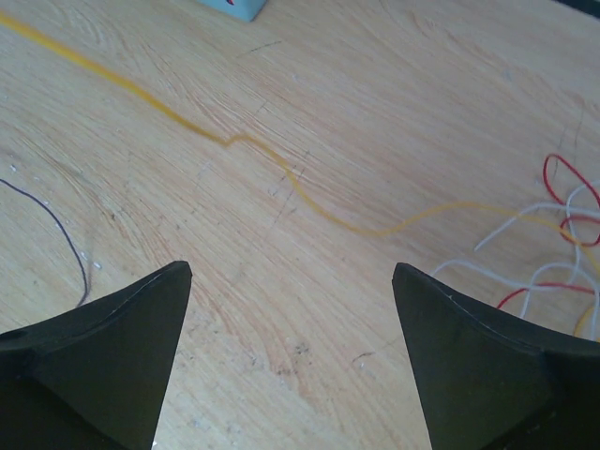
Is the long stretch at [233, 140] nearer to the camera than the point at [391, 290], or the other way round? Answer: point at [391, 290]
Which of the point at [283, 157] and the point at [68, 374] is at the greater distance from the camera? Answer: point at [283, 157]
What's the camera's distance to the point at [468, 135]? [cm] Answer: 28.4
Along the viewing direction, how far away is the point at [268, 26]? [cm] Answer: 33.4
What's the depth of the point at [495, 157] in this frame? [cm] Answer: 27.7
